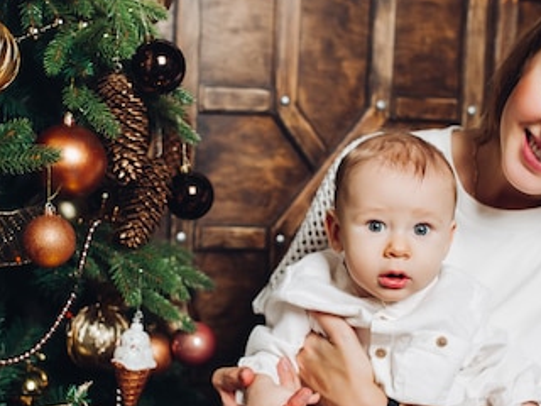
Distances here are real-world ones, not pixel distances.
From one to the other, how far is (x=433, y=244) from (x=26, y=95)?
0.85 meters

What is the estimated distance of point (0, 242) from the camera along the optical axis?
154cm

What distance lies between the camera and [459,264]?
5.64 ft

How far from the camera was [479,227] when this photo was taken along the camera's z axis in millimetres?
1735

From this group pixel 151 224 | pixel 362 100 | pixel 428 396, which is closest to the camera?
pixel 428 396

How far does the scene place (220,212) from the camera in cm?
261

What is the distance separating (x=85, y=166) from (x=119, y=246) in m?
0.25

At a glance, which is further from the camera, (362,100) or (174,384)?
(362,100)

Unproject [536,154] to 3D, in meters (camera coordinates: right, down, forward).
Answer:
(0.47, -0.08, 1.58)

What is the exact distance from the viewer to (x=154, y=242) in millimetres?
2051

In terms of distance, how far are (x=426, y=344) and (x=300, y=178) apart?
1279mm

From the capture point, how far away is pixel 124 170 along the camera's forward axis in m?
1.65

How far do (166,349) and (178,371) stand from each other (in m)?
0.31

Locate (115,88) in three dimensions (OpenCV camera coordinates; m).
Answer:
(-0.28, -0.21, 1.62)

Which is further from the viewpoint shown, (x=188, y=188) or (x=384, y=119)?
(x=384, y=119)

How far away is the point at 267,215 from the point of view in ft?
8.70

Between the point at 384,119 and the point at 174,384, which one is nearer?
the point at 174,384

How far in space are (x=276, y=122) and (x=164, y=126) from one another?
2.90 ft

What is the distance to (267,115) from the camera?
2.64 metres

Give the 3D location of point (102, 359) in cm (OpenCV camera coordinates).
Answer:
(-33, 31, 174)

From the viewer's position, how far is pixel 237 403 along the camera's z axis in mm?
1572

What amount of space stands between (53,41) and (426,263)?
746 millimetres

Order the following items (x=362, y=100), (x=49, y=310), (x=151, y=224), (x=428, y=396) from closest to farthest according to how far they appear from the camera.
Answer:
(x=428, y=396) → (x=151, y=224) → (x=49, y=310) → (x=362, y=100)
